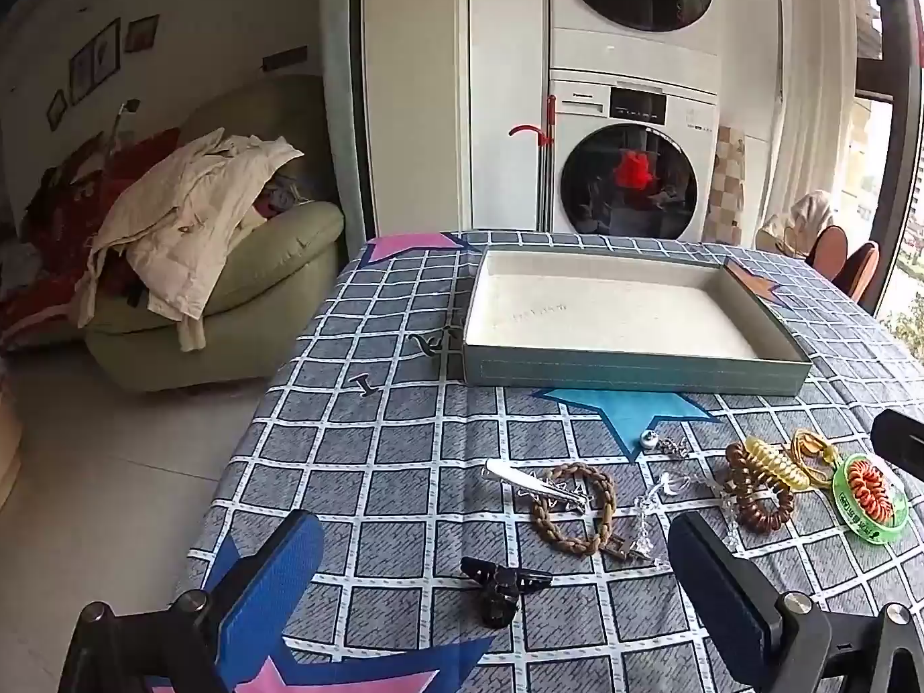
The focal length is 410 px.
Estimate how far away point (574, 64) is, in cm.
100.3
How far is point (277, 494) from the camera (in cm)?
23.0
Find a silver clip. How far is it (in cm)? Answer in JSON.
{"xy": [495, 467], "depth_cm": 23.9}
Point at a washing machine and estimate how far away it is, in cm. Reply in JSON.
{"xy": [636, 143], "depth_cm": 114.9}
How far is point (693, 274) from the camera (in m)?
0.44
